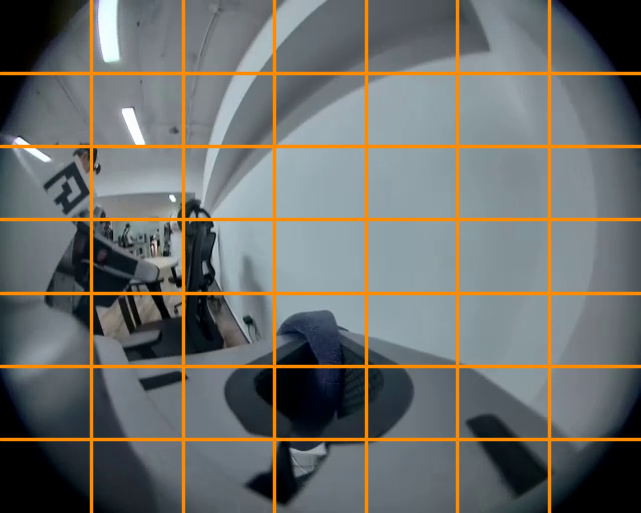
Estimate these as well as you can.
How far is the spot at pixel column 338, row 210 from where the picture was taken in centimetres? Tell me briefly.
33.5 centimeters, roughly.
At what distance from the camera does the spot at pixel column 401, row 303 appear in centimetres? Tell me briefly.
That's 25.2 centimeters.
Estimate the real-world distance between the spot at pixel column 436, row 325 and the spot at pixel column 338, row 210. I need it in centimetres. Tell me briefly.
Best guess: 29.8 centimeters.
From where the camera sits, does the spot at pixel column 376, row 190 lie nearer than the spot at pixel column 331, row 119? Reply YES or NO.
YES.
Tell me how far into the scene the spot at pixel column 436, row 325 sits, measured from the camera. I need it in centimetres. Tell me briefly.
The spot at pixel column 436, row 325 sits about 20.7 centimeters away.
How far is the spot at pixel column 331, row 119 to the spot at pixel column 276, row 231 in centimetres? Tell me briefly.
Roughly 40.5 centimeters.
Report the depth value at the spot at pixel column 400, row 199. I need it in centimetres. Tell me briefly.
23.3 centimeters or so.
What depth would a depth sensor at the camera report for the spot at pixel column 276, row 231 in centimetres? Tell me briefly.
Around 55.6 centimeters.
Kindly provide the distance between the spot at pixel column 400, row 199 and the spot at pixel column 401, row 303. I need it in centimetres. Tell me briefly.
Roughly 18.3 centimeters.
